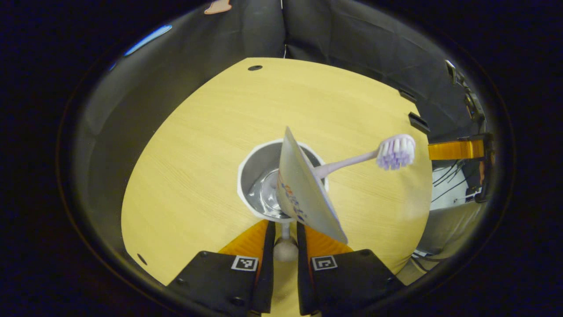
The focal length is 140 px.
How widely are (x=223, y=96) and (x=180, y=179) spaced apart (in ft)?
0.972

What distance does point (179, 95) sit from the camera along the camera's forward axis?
35.6cm

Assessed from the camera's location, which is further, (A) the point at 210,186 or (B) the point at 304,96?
(B) the point at 304,96

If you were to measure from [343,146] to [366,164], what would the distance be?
5.8 centimetres

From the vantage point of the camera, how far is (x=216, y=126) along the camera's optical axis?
289mm

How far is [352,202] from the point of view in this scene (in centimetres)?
19.0

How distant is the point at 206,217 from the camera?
0.626 feet

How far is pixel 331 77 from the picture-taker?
39.8 centimetres

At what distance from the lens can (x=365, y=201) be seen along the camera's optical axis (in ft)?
0.616

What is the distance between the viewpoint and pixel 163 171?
241 mm

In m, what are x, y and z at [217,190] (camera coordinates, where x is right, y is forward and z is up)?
(-0.109, 0.214, -0.059)

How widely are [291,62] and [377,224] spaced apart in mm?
709

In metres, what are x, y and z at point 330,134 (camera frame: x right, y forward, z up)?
(0.096, 0.261, 0.058)

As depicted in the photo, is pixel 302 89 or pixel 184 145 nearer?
pixel 184 145

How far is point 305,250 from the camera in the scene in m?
0.081

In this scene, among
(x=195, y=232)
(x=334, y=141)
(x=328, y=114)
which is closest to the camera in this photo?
(x=195, y=232)

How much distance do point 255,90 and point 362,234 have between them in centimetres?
45.9

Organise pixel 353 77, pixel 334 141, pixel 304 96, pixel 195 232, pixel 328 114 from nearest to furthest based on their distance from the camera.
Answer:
pixel 195 232, pixel 334 141, pixel 328 114, pixel 304 96, pixel 353 77

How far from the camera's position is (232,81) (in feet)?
1.347

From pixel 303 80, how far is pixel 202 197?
452 mm

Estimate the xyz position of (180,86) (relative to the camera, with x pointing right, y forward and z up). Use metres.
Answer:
(-0.371, 0.335, 0.305)

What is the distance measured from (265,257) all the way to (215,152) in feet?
0.768

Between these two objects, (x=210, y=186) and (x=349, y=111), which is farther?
(x=349, y=111)
